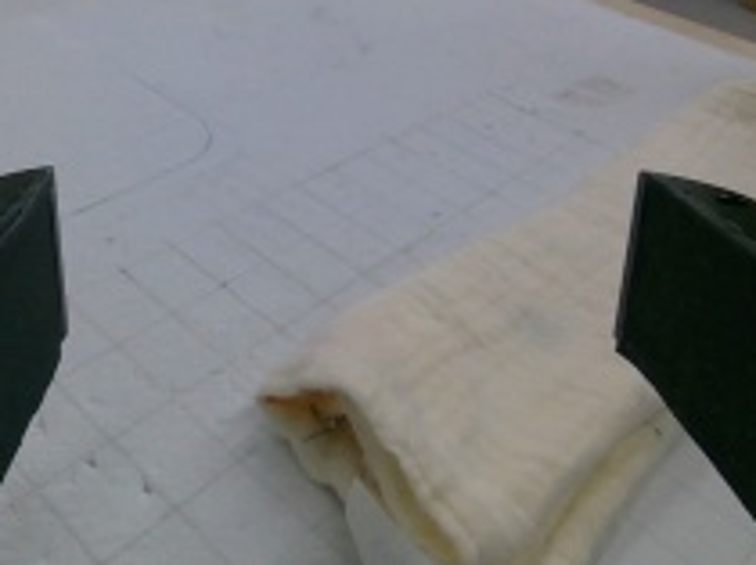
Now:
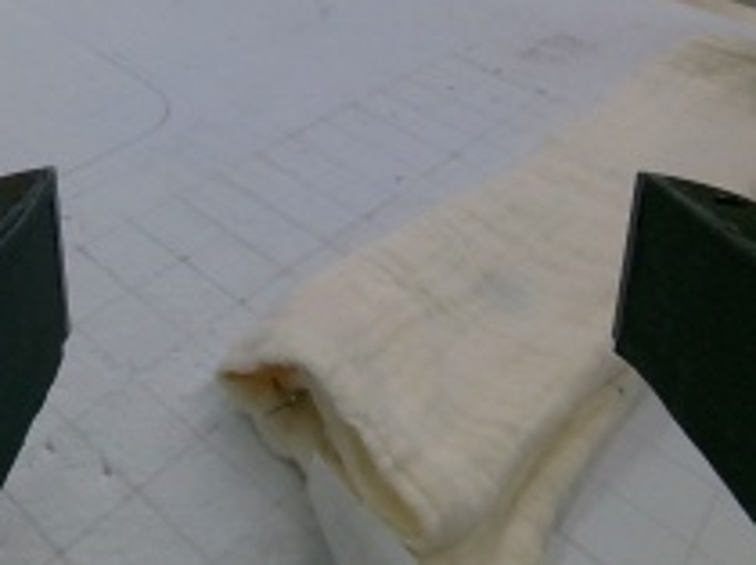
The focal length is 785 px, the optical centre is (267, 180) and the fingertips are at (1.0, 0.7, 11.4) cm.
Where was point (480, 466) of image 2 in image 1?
[517, 499]
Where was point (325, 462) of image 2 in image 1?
[364, 488]
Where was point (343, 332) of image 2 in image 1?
[382, 361]
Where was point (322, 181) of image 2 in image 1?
[360, 214]
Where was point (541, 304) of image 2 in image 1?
[578, 342]
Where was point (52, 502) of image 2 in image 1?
[93, 516]
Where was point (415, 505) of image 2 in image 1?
[452, 534]
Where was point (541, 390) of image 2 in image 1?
[578, 427]
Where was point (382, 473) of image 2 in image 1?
[420, 500]
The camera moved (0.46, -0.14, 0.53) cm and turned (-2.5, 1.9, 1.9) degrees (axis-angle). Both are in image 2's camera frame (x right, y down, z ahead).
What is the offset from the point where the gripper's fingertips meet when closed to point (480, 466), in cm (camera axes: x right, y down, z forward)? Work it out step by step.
In image 1: (517, 499)
Lens distortion: small, but the parallax is too slight for a reliable depth
Depth ≈ 16.4 cm
Right of the camera = (x − centre x) × depth ÷ focal length = (480 − 267) × 16.4 ÷ 785 = 4.4 cm
Down from the camera = (y − centre y) × depth ÷ focal length = (466 − 180) × 16.4 ÷ 785 = 6.0 cm
Offset = (right, down, depth) − fingertips = (4.4, 6.0, 16.4) − (1.0, 0.7, 11.4) = (3.4, 5.3, 5.0) cm
Between the fingers? no
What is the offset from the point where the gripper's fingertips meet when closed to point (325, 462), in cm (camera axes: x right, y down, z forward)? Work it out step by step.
In image 1: (364, 488)
Lens distortion: small
With the camera's turn undone = (364, 488) rotated by (2.5, -1.9, -1.9) degrees = (346, 445)
Parallax in x = 346 − 325 = 21 px
Pixels from centre = 346 − 267 = 79 px
Depth = (focal length × move right − pixels from centre × move ahead) ÷ parallax = (785 × 0.46 − 79 × 0.53) ÷ 21 = (361.1 − 41.87) ÷ 21 = 319.23 ÷ 21 = 15.2 cm
Right of the camera = (x − centre x) × depth ÷ focal length = (325 − 267) × 15.2 ÷ 785 = 1.1 cm
Down from the camera = (y − centre y) × depth ÷ focal length = (462 − 180) × 15.2 ÷ 785 = 5.5 cm
Offset = (right, down, depth) − fingertips = (1.1, 5.5, 15.2) − (1.0, 0.7, 11.4) = (0.1, 4.8, 3.8) cm
Between the fingers? no
